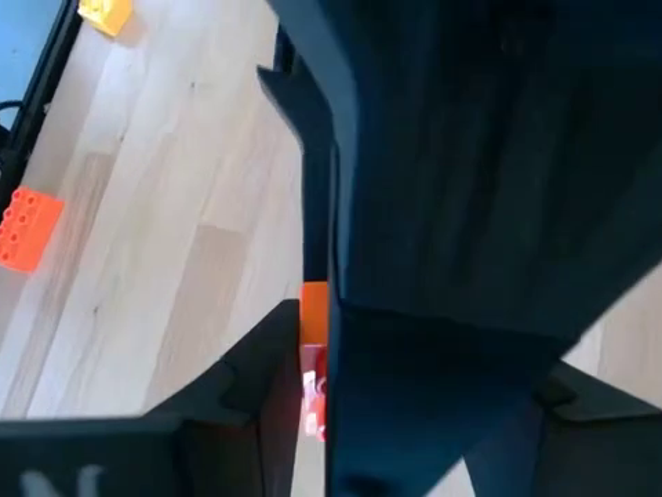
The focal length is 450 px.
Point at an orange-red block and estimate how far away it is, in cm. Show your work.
Location: (31, 216)
Opposite edges: (7, 267), (40, 194)
Apparent size = √((40 − 7)² + (267 − 194)²) = 80 px
Real size ≈ 6.3 cm
Depth = focal length × real size / apparent size = 450 × 6.3 / 80 = 35.4 cm
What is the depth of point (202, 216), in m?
0.346
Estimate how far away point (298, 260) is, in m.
0.320
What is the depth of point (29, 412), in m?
0.341
